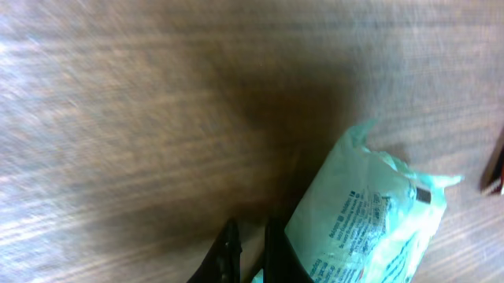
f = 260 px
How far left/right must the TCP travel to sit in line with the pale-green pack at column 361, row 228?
About 4 centimetres to the right, I think.
